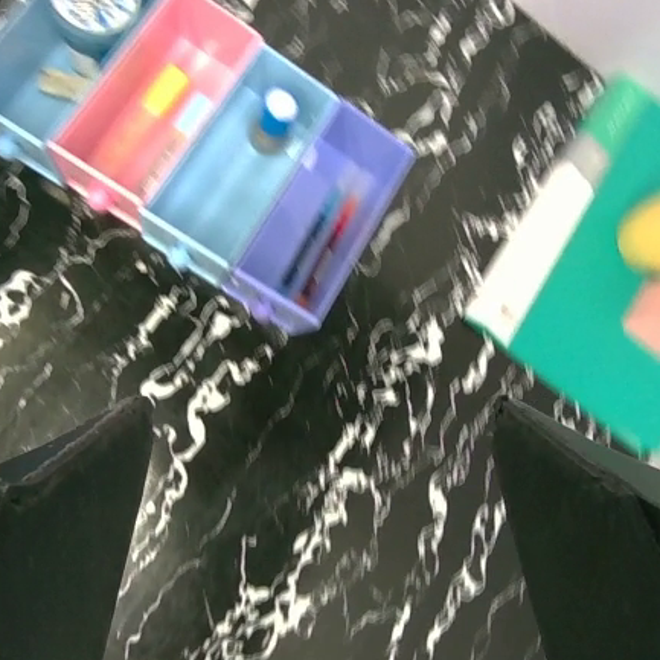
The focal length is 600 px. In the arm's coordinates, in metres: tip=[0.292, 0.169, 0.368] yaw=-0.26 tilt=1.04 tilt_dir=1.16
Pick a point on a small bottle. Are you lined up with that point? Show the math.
Small bottle: at (279, 112)
Going straight down, the gripper lands at: (216, 421)
Gap right in the image ≈ 0.037 m
Gap up in the image ≈ 0.235 m
Image right, in the arm's axes = (cos(yaw), sin(yaw)) = (cos(-0.26), sin(-0.26)) = (0.966, -0.257)
Image up, in the arm's axes = (-sin(yaw), cos(yaw)) = (0.257, 0.966)
Move = gap right × image right + gap up × image up = 0.037 × (0.966, -0.257) + 0.235 × (0.257, 0.966) = (0.096, 0.218) m
New position = tip + move = (0.292, 0.169) + (0.096, 0.218) = (0.388, 0.387) m
Distance to move = √(0.096² + 0.218²) = 0.238 m
Lined up (within 0.02 m)? 0.238 ≥ 0.02, so no
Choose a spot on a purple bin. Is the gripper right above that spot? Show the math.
Purple bin: at (354, 147)
Going straight down, the gripper lands at: (216, 421)
Gap right in the image ≈ 0.108 m
Gap up in the image ≈ 0.232 m
Image right, in the arm's axes = (cos(yaw), sin(yaw)) = (cos(-0.26), sin(-0.26)) = (0.966, -0.257)
Image up, in the arm's axes = (-sin(yaw), cos(yaw)) = (0.257, 0.966)
Move = gap right × image right + gap up × image up = 0.108 × (0.966, -0.257) + 0.232 × (0.257, 0.966) = (0.164, 0.196) m
New position = tip + move = (0.292, 0.169) + (0.164, 0.196) = (0.456, 0.365) m
Distance to move = √(0.164² + 0.196²) = 0.256 m
Lined up (within 0.02 m)? 0.256 ≥ 0.02, so no
